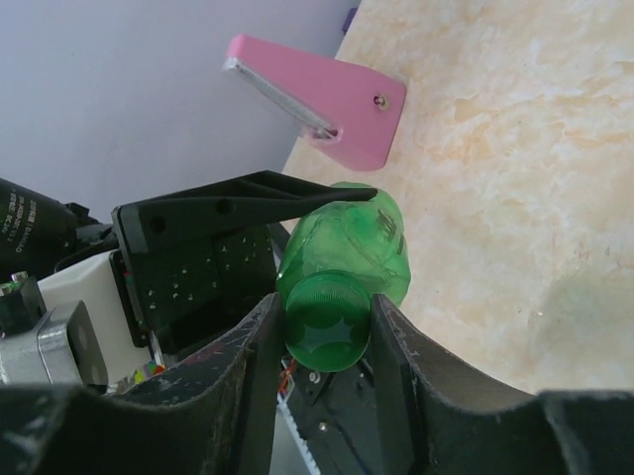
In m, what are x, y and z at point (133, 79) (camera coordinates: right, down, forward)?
(-0.270, -0.232, 0.643)

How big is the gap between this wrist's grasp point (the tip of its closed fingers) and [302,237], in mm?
44

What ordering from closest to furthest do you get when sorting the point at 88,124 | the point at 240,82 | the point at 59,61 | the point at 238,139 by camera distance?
1. the point at 240,82
2. the point at 59,61
3. the point at 88,124
4. the point at 238,139

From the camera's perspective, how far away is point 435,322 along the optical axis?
15.13 inches

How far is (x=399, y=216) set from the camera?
228mm

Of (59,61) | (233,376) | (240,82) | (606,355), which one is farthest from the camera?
(59,61)

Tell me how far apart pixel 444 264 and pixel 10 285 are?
0.328 m

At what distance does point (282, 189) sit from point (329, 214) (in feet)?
0.229

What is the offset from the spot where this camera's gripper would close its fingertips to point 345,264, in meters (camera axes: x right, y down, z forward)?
(0.007, -0.011, 0.019)

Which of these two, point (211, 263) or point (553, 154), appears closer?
point (211, 263)

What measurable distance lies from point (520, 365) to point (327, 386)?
0.744 ft

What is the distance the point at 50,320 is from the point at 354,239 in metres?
0.120

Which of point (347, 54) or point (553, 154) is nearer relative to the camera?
point (553, 154)

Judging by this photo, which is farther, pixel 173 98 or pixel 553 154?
pixel 173 98

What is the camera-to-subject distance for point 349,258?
0.170m

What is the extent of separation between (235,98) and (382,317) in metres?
0.664

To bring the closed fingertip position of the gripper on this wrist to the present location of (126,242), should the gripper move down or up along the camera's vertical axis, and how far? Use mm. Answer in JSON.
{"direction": "up", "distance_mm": 19}

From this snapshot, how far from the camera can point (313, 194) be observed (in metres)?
0.248

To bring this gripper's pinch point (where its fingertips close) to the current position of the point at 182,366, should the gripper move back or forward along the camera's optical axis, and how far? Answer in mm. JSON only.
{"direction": "back", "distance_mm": 63}

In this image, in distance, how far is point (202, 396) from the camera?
6.4 cm

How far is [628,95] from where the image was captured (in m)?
0.295

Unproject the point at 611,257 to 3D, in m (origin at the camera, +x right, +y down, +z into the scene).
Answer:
(0.199, 0.014, 0.276)

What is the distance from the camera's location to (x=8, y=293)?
15.6 centimetres

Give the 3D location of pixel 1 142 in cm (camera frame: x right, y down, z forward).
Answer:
(-43.5, -13.0, 60.9)

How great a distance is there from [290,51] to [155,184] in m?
0.379

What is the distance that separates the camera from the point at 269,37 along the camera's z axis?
693 millimetres

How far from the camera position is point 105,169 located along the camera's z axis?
67.9 centimetres
